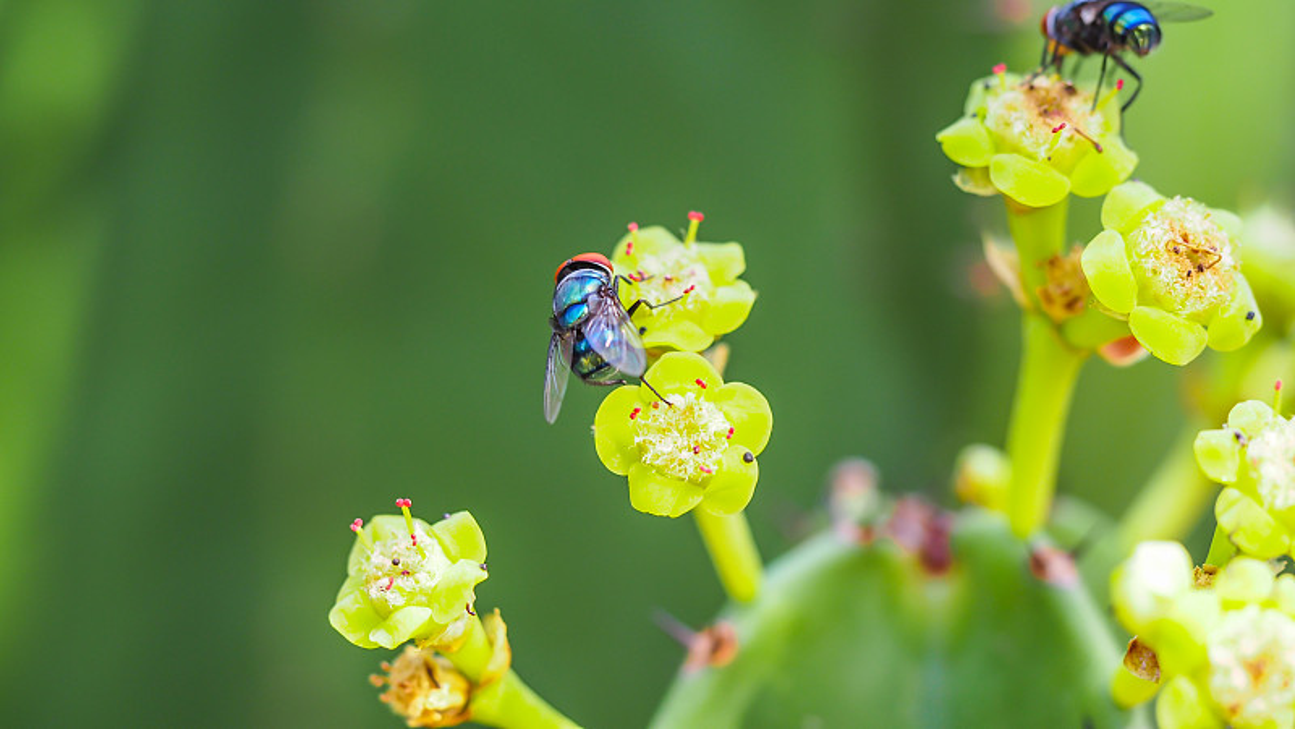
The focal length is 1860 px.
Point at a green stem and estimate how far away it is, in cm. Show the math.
Position in the image: (1036, 375)
Edge pixels: (1030, 533), (1040, 209)
Size in the image = √((1040 − 1030)² + (533 − 209)²) = 324 px
Real size ≈ 1.9 cm
Depth = focal length × real size / size in the image = 1860 × 1.9 / 324 = 10.9 cm
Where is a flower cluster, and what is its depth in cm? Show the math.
Position in the image: (1036, 140)
Edge pixels: (936, 135), (1137, 156)
Size in the image = √((1137 − 936)² + (156 − 135)²) = 202 px
Real size ≈ 1.1 cm
Depth = focal length × real size / size in the image = 1860 × 1.1 / 202 = 10.1 cm
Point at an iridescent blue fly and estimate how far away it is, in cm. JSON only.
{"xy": [591, 331], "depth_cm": 10.2}
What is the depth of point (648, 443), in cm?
9.4
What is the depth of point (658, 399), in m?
0.095
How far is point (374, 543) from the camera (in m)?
0.094
